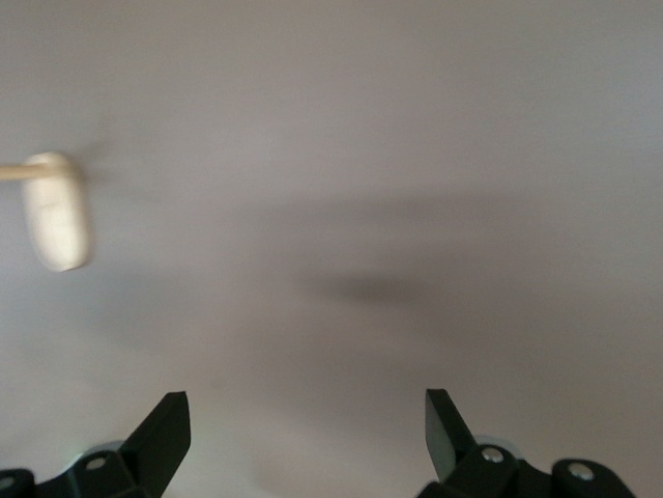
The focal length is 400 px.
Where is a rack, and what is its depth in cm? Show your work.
Position in the image: (57, 212)
Edges: (34, 155), (68, 269)
Size in pixels = √((68 - 34)² + (269 - 155)²) = 119 px
Physical size ≈ 21.5 cm
Distance = focal length × physical size / size in pixels = 400 × 21.5 / 119 = 72.3 cm
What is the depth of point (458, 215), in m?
0.418
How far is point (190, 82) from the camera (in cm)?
54.3
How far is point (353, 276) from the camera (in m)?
0.490
